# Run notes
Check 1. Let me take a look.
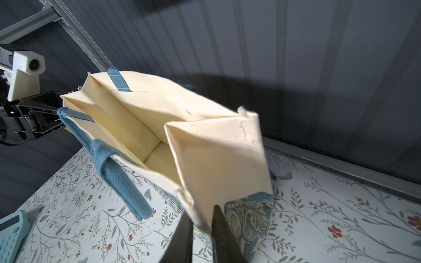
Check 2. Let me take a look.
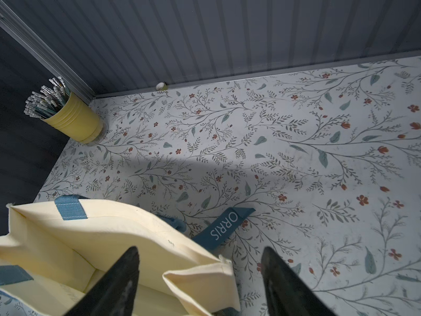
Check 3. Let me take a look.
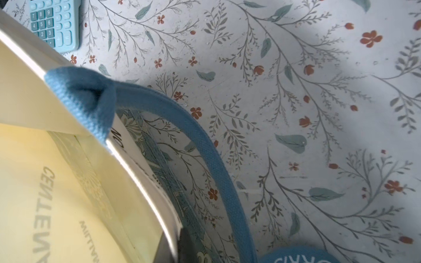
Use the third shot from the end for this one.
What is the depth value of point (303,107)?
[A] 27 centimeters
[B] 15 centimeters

A

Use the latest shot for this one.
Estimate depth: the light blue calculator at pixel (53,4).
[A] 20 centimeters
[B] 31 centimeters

B

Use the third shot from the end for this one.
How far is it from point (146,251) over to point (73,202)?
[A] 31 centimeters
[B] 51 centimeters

A

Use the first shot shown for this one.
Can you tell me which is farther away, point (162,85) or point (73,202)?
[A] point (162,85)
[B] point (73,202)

B

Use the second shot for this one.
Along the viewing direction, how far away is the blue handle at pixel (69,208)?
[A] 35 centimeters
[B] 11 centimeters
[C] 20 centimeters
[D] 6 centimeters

C

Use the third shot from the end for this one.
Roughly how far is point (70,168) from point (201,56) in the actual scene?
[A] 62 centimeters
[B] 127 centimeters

A

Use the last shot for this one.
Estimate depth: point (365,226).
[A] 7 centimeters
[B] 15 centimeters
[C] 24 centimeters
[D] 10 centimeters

C

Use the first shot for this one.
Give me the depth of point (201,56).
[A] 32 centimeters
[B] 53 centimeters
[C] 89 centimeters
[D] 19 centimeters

A

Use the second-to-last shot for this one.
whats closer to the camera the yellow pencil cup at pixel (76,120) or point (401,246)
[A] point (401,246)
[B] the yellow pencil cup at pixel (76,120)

A

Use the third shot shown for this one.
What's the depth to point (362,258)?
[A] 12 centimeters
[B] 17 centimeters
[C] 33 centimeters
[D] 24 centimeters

D

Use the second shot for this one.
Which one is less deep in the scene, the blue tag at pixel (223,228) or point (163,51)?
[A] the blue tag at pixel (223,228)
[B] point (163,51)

A

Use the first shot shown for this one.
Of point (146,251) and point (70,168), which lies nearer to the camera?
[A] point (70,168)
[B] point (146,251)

B

